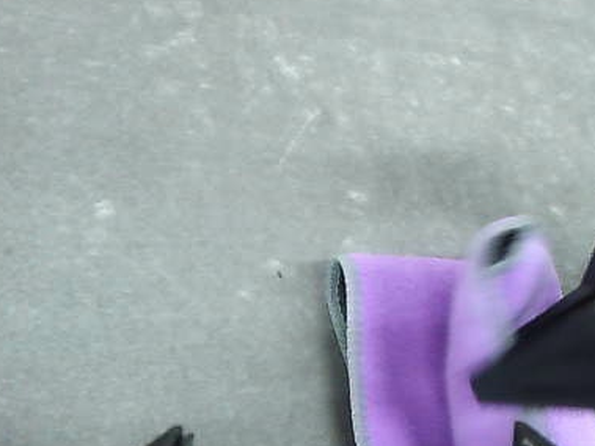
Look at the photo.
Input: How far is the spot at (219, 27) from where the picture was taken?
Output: ~41.4 cm
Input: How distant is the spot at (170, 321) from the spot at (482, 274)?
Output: ~12.9 cm
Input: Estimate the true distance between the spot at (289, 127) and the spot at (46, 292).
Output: ~15.6 cm
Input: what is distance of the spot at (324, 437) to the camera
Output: ~28.5 cm
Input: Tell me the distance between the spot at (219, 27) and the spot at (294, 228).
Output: ~13.7 cm
